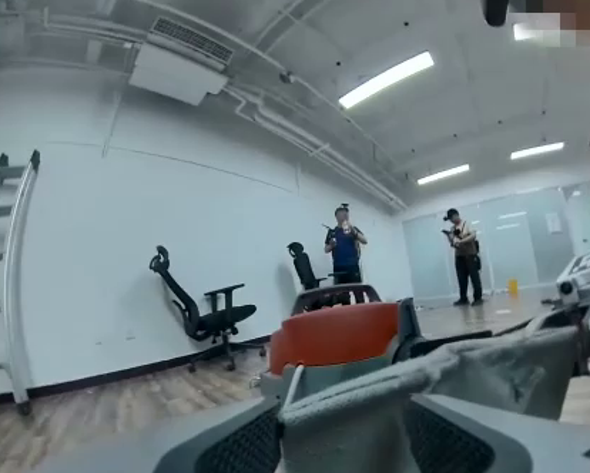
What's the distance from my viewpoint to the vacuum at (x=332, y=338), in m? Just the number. 0.235
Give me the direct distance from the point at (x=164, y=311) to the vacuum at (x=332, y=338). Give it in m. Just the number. 2.206
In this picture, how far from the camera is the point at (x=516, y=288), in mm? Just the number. 2732
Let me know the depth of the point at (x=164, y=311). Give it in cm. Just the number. 191.7
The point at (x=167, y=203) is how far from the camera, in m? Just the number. 2.268
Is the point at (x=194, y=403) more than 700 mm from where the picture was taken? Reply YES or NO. YES.
